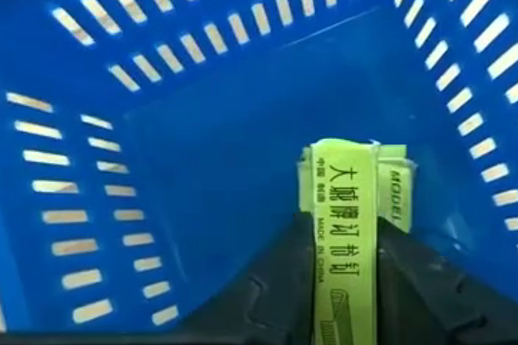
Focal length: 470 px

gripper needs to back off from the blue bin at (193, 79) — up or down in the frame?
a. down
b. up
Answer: a.
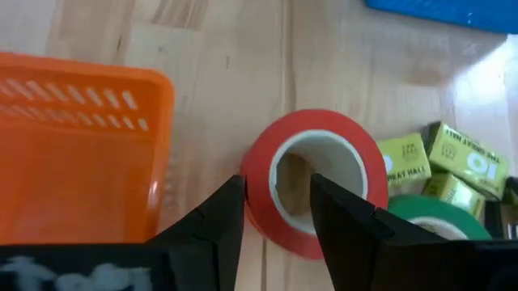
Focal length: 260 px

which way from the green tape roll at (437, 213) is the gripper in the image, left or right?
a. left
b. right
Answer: a.
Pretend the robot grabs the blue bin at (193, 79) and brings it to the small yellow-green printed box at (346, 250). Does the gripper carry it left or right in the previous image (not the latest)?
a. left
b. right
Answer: b.
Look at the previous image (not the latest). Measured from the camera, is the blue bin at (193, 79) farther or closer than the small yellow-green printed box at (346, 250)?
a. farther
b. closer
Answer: a.
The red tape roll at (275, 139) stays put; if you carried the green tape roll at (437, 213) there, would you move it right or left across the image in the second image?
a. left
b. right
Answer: a.
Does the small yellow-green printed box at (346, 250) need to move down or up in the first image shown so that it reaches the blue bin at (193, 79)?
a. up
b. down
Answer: a.
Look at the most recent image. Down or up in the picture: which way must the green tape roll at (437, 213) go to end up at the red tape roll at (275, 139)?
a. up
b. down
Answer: a.
